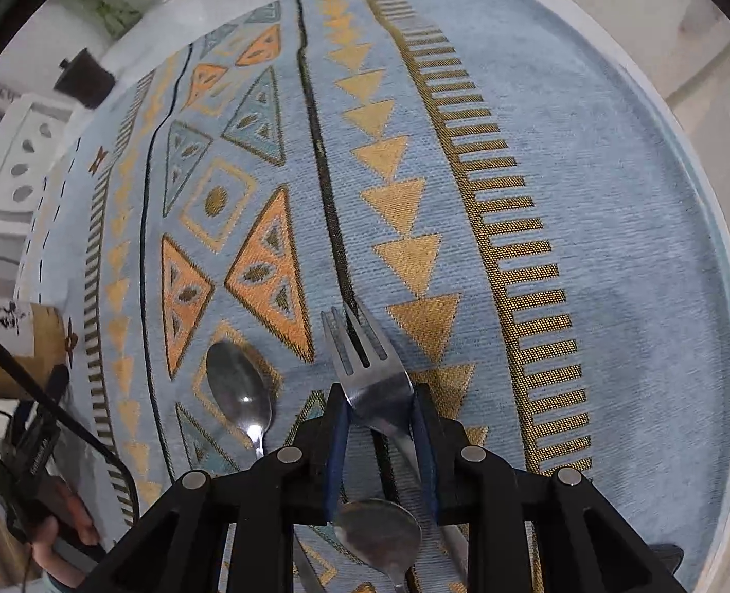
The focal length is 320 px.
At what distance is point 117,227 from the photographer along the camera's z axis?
0.182m

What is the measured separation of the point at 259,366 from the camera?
136mm

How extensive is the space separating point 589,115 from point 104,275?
0.329 m

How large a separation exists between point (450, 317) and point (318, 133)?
0.114m

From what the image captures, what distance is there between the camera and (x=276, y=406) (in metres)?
0.131

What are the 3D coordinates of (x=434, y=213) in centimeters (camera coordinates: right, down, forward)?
(2.9, -3.5, 12.9)

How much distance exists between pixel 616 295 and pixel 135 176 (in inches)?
12.29

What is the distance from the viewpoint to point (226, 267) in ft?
0.489

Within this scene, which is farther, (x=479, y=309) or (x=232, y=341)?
(x=232, y=341)

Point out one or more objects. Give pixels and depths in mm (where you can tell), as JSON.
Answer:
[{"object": "patterned cloth", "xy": [604, 207], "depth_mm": 109}, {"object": "brown box", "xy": [7, 330]}, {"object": "counter", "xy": [656, 237]}]

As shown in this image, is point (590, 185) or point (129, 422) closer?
point (590, 185)

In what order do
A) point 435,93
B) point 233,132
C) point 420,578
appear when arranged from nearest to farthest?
point 420,578
point 435,93
point 233,132

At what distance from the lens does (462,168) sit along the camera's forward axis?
12.9 centimetres

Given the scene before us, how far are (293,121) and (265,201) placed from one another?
5.1 centimetres

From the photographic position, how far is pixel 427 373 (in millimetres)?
119

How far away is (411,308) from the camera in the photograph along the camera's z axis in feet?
0.408

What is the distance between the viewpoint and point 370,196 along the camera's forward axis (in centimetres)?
13.7

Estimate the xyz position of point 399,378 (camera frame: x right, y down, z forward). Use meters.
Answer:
(0.011, 0.026, 0.097)
